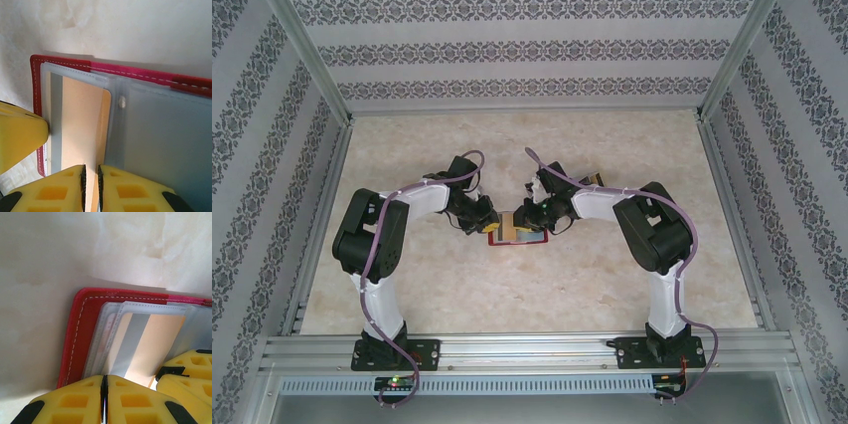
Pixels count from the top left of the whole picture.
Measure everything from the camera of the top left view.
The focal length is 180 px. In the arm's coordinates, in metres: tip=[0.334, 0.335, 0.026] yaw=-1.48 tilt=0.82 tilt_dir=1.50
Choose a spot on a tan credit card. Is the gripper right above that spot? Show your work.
Tan credit card: pixel (82, 119)
Spot straight below the gripper: (102, 166)
Offset right in the picture: about -0.015 m
Offset up in the picture: about 0.024 m
Picture right, in the arm's axes = (cos(yaw), sin(yaw)) = (cos(-1.48), sin(-1.48)) = (0.091, -0.996)
Picture up, in the arm's axes = (-sin(yaw), cos(yaw)) = (0.996, 0.091)
Move = offset right * picture right + offset up * picture up = -0.015 * (0.091, -0.996) + 0.024 * (0.996, 0.091) = (0.023, 0.017) m
Target = tip + move = (0.334, 0.335) + (0.023, 0.017) = (0.357, 0.352) m
Length of the move = sqrt(0.023^2 + 0.017^2) = 0.029 m
Lined up (within 0.02 m)? 0.029 >= 0.02, so no
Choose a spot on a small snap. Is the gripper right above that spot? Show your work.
Small snap: pixel (122, 102)
Spot straight below the gripper: (102, 166)
Offset right in the picture: about 0.009 m
Offset up in the picture: about 0.038 m
Picture right, in the arm's axes = (cos(yaw), sin(yaw)) = (cos(-1.48), sin(-1.48)) = (0.091, -0.996)
Picture up, in the arm's axes = (-sin(yaw), cos(yaw)) = (0.996, 0.091)
Move = offset right * picture right + offset up * picture up = 0.009 * (0.091, -0.996) + 0.038 * (0.996, 0.091) = (0.039, -0.006) m
Target = tip + move = (0.334, 0.335) + (0.039, -0.006) = (0.373, 0.329) m
Length of the move = sqrt(0.039^2 + (-0.006)^2) = 0.039 m
Lined up (within 0.02 m)? 0.039 >= 0.02, so no
